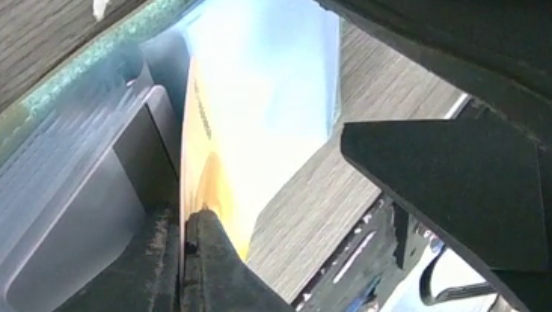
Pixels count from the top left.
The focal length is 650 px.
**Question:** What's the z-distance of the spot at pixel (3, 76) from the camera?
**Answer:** 0.116 m

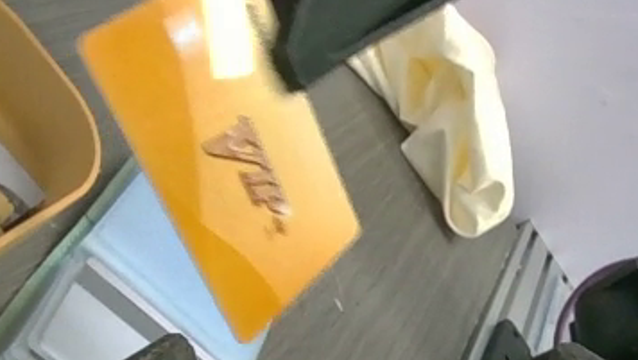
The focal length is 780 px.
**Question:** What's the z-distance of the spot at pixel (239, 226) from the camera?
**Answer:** 0.195 m

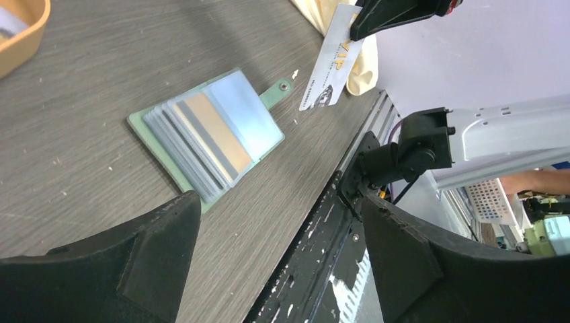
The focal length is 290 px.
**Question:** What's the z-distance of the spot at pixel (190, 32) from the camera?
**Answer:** 0.325 m

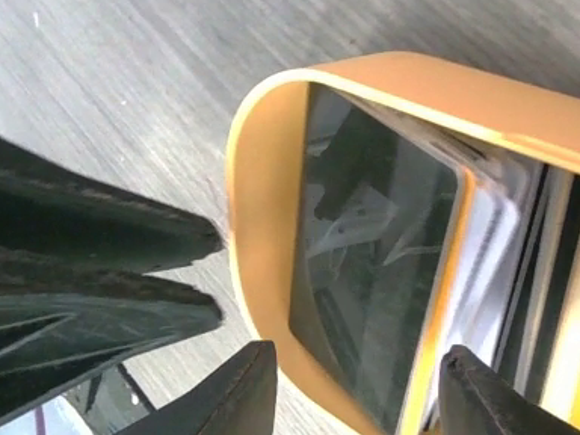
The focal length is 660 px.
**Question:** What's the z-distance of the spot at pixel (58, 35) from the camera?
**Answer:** 0.330 m

